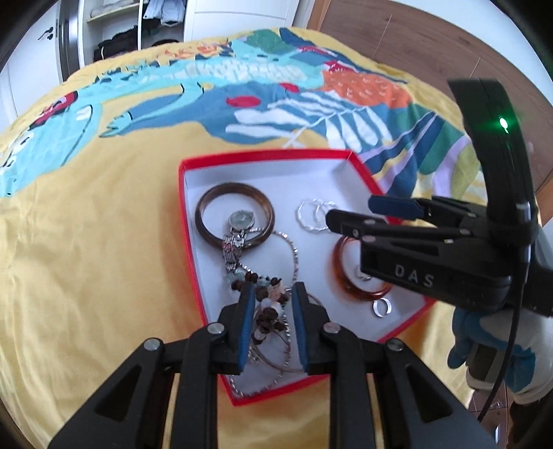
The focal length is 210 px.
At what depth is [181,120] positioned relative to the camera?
0.866ft

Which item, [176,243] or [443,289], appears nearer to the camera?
[443,289]

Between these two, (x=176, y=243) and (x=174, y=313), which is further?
(x=176, y=243)

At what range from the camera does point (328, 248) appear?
0.21m

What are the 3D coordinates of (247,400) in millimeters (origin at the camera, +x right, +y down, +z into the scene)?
(-16, 103, 99)

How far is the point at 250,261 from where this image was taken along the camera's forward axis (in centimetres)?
18.2

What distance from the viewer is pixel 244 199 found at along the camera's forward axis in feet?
0.69

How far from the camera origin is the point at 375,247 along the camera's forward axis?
0.09 meters

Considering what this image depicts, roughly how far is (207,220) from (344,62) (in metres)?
0.69

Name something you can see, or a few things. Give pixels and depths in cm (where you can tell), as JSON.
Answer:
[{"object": "red-rimmed box", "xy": [188, 221]}, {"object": "beaded necklace", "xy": [268, 311]}, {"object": "brown bangle", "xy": [207, 200]}, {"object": "wooden wall", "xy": [431, 41]}, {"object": "amber bangle", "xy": [340, 272]}, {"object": "watch", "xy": [241, 220], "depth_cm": 19.3}]

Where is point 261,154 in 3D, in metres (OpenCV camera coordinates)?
(-0.013, -0.081, 0.207)

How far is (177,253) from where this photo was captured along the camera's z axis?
0.17m

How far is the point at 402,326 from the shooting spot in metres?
0.15

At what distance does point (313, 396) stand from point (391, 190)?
272 mm

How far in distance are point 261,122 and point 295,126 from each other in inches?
2.09

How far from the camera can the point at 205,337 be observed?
0.07m

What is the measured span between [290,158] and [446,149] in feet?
1.14

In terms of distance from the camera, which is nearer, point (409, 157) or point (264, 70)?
point (409, 157)
